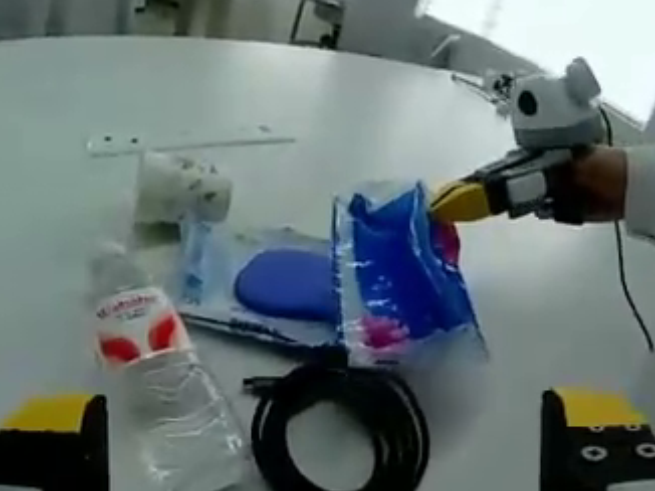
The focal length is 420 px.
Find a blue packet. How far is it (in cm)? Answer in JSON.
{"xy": [400, 286], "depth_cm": 27.2}
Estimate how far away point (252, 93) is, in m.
0.732
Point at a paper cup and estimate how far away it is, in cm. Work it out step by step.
Position in the image: (177, 188)
Opposite edges: (182, 155), (182, 220)
Apparent span = 220 - 155 = 65 px
True span ≈ 5.5 cm
Depth = focal length · true span / apparent span = 420 · 5.5 / 65 = 35.5 cm
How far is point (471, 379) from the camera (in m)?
0.310
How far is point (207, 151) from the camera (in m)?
0.508
